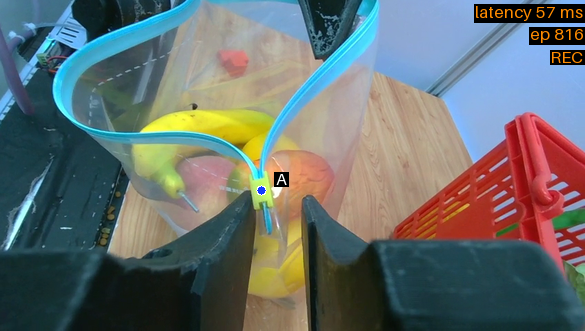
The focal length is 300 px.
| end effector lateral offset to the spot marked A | 0.6 centimetres to the left |
